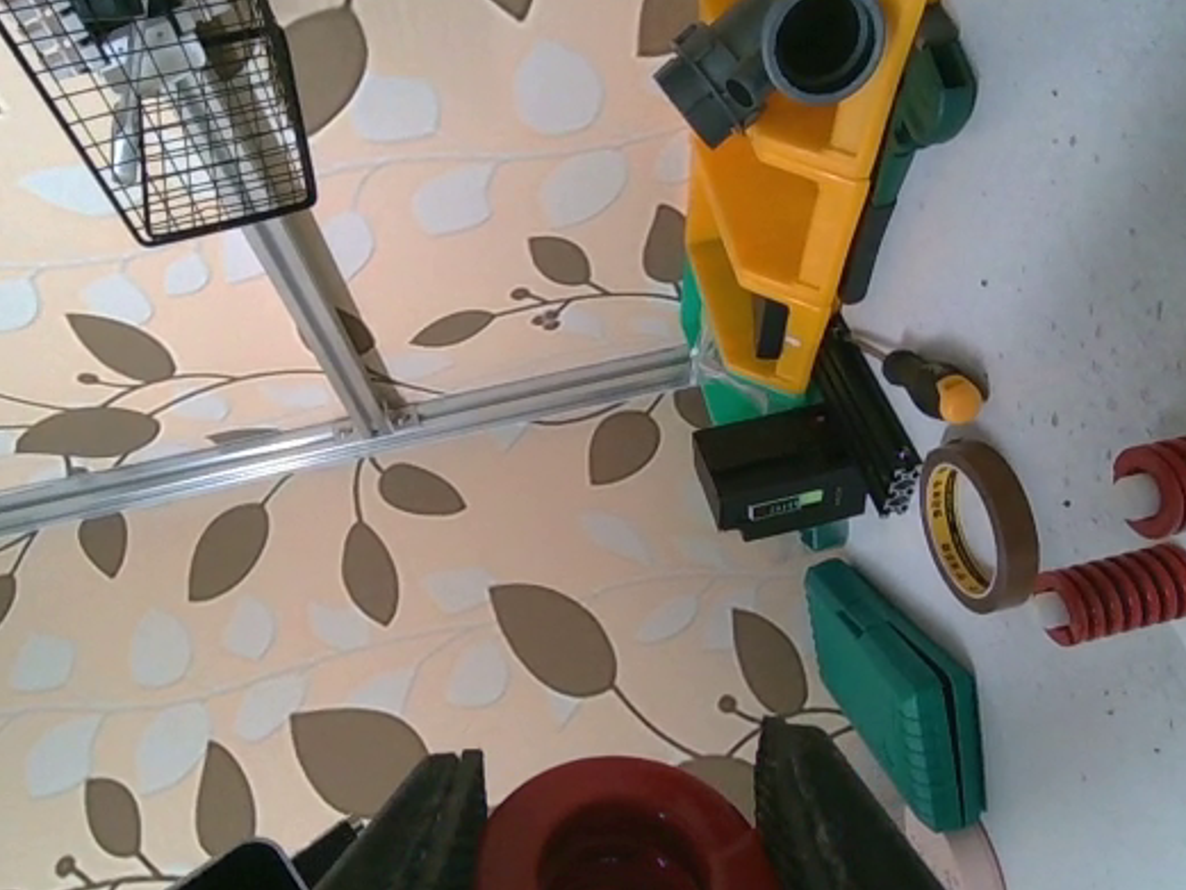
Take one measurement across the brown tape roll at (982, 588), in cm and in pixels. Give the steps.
Actual size ~ 9.5 cm
Opposite edges: (951, 442), (1006, 606)
Size in the image = sqrt((1006 - 951)**2 + (606 - 442)**2) = 173 px
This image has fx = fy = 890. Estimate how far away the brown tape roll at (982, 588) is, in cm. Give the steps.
Depth = focal length * actual size / size in the image = 890 * 9.5 / 173 = 48.9 cm
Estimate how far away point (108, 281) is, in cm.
69.3
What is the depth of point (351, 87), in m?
0.588
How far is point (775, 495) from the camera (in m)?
0.680
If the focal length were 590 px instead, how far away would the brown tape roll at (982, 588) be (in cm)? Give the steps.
Depth = focal length * actual size / size in the image = 590 * 9.5 / 173 = 32.4 cm
